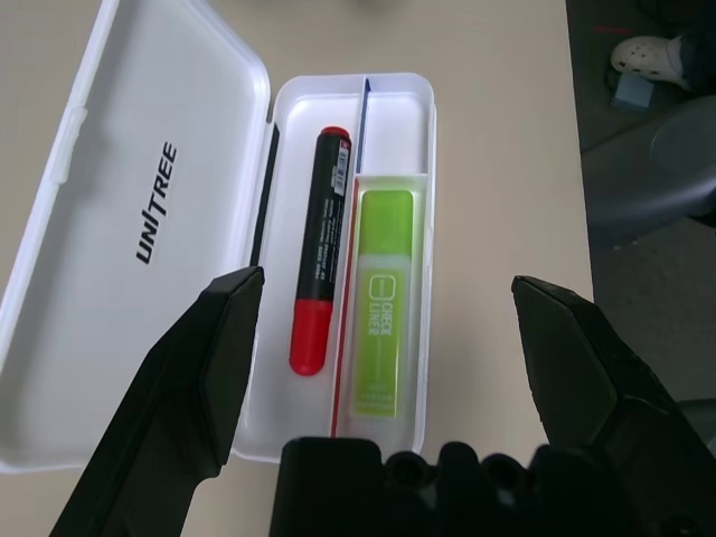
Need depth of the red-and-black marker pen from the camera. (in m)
approximately 0.198 m
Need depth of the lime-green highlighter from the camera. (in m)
approximately 0.196 m
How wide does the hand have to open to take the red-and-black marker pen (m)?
approximately 0.017 m
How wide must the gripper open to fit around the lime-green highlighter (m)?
approximately 0.024 m
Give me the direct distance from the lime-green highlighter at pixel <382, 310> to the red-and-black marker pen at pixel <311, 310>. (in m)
approximately 0.032 m
